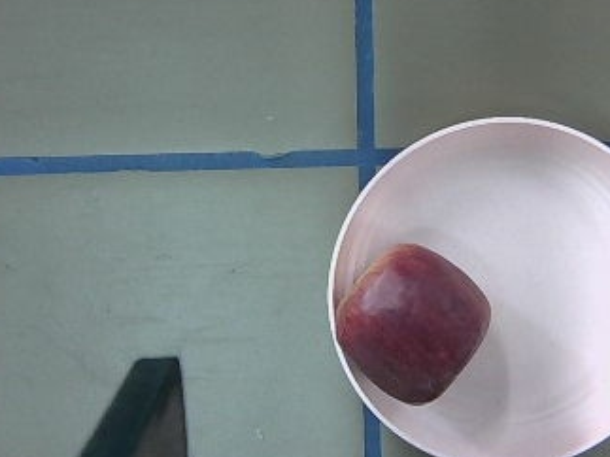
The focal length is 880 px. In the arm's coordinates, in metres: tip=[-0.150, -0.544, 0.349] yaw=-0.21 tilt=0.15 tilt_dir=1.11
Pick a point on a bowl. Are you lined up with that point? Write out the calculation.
Bowl: at (525, 201)
Spot straight below the gripper: (396, 197)
Offset right in the picture ≈ 0.074 m
Offset up in the picture ≈ -0.005 m
Picture right, in the arm's axes = (cos(yaw), sin(yaw)) = (cos(-0.21), sin(-0.21)) = (0.978, -0.208)
Picture up, in the arm's axes = (-sin(yaw), cos(yaw)) = (0.208, 0.978)
Move = offset right × picture right + offset up × picture up = 0.074 × (0.978, -0.208) + (-0.005) × (0.208, 0.978) = (0.071, -0.020) m
New position = tip + move = (-0.150, -0.544) + (0.071, -0.020) = (-0.079, -0.564) m
Length of the move = √(0.071² + (-0.020)²) = 0.074 m
Lined up (within 0.02 m)? 0.074 ≥ 0.02, so no
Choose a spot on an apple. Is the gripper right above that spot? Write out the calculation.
Apple: at (412, 320)
Spot straight below the gripper: (396, 197)
Offset right in the picture ≈ 0.006 m
Offset up in the picture ≈ -0.055 m
Picture right, in the arm's axes = (cos(yaw), sin(yaw)) = (cos(-0.21), sin(-0.21)) = (0.978, -0.208)
Picture up, in the arm's axes = (-sin(yaw), cos(yaw)) = (0.208, 0.978)
Move = offset right × picture right + offset up × picture up = 0.006 × (0.978, -0.208) + (-0.055) × (0.208, 0.978) = (-0.006, -0.055) m
New position = tip + move = (-0.150, -0.544) + (-0.006, -0.055) = (-0.156, -0.599) m
Length of the move = √((-0.006)² + (-0.055)²) = 0.055 m
Lined up (within 0.02 m)? 0.055 ≥ 0.02, so no
